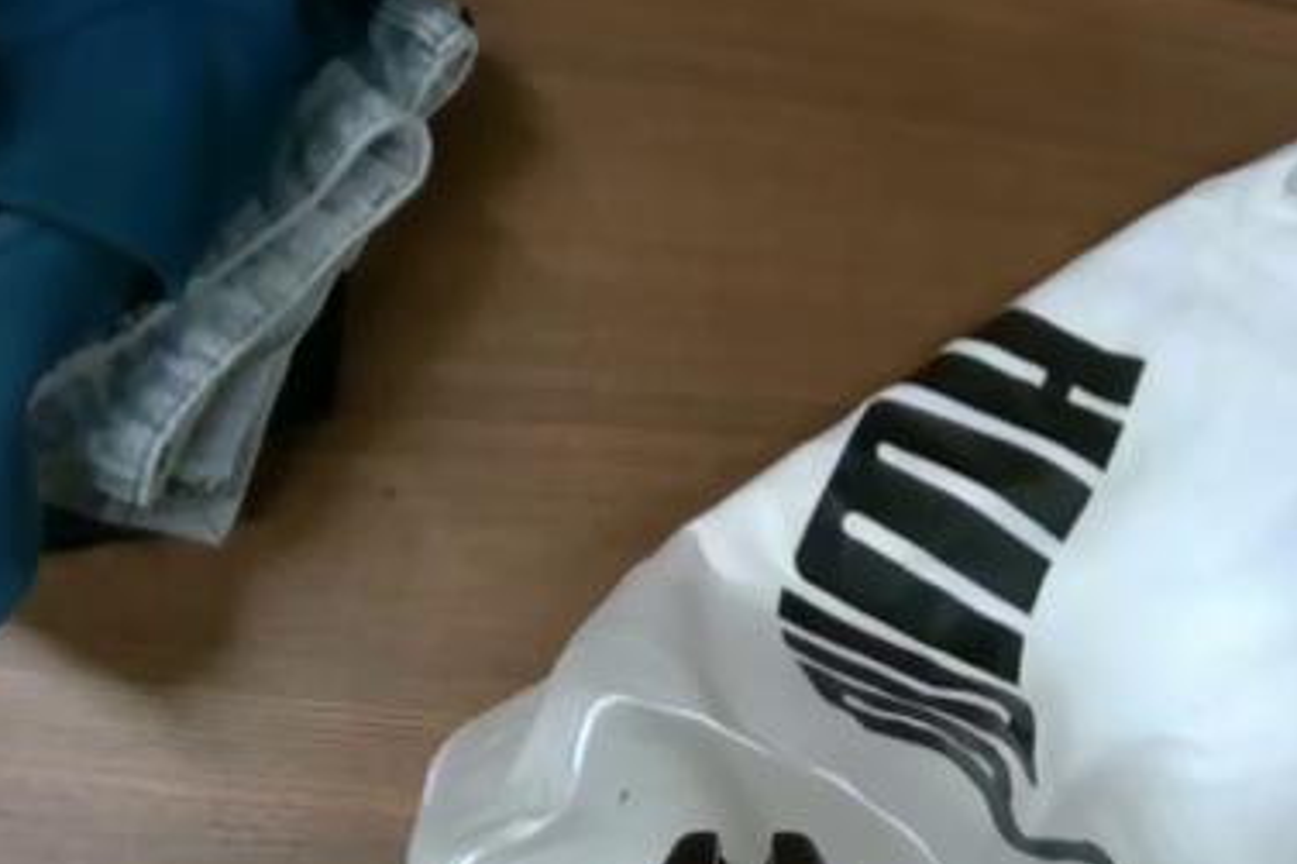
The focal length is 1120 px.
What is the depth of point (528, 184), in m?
0.407
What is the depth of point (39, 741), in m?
0.325
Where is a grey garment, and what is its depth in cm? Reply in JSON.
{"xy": [153, 407], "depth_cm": 28.0}
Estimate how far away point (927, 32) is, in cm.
46.0
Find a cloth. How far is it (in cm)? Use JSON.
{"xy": [1154, 638], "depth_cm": 36.0}
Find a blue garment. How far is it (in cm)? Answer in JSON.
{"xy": [8, 46], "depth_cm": 27.5}
